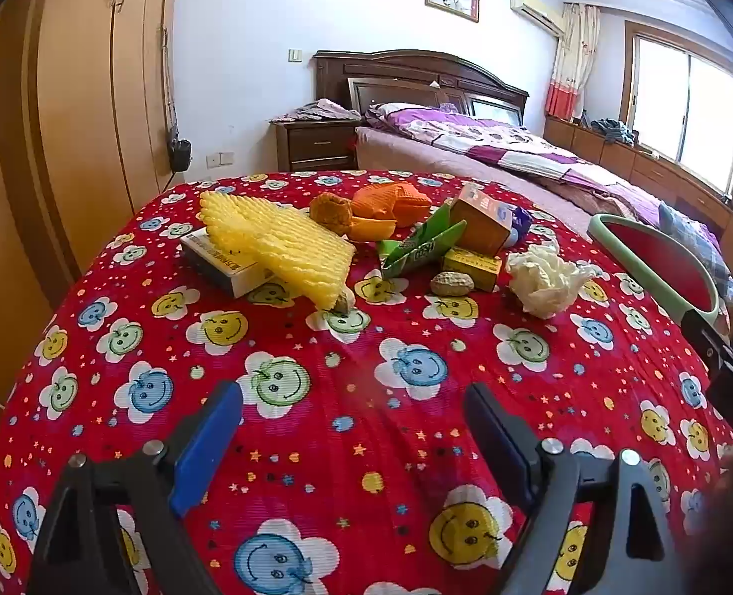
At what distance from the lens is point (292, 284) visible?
15.4 cm

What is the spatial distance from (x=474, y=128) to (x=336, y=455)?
6.717 feet

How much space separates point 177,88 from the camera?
4.045 ft

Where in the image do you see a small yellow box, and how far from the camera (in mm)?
(473, 266), 202 mm

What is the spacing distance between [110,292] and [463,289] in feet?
0.878

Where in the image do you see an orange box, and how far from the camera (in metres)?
(481, 219), 0.211 metres

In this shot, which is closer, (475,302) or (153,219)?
(475,302)

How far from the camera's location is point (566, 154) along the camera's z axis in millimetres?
1738

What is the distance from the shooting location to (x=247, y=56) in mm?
1317

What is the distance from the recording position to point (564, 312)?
19.5 cm

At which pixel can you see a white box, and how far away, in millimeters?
[218, 264], 184 millimeters

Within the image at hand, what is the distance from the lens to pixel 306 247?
169 millimetres

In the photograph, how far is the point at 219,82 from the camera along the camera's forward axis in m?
1.342

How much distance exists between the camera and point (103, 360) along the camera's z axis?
0.434ft

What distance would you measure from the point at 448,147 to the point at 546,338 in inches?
51.98

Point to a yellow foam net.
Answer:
(278, 241)

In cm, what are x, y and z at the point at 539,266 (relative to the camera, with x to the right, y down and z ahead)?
(11.0, -2.0, 17.2)

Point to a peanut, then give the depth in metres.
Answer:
[452, 284], 0.197 metres

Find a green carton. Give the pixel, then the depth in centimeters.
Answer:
(418, 244), 20.3 centimeters

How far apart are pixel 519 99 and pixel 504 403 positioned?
10.621 ft

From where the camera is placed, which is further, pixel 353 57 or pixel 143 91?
pixel 353 57

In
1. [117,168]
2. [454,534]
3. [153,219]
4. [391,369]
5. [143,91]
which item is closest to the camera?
[454,534]

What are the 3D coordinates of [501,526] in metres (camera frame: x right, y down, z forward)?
(0.054, 0.089, 0.086)
